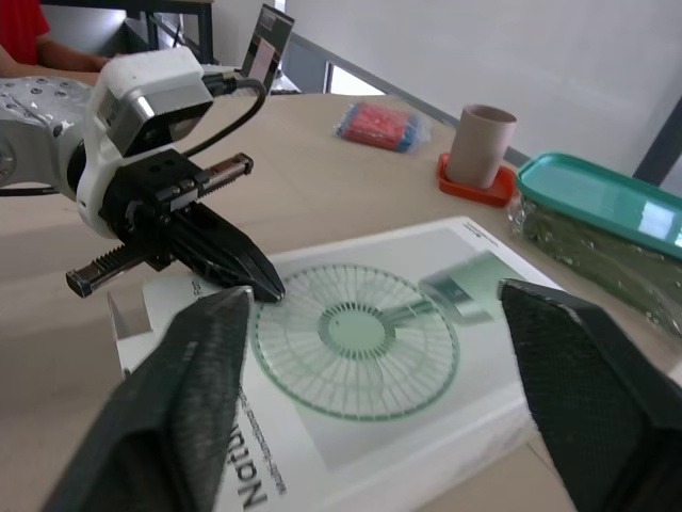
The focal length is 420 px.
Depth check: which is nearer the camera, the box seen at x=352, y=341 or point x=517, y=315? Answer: point x=517, y=315
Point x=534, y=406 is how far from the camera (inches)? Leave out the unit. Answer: 3.4
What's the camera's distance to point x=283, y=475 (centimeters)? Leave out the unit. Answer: 16.2
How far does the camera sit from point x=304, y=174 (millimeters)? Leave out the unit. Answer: 552
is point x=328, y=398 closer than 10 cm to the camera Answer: No
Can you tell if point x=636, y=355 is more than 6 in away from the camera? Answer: No
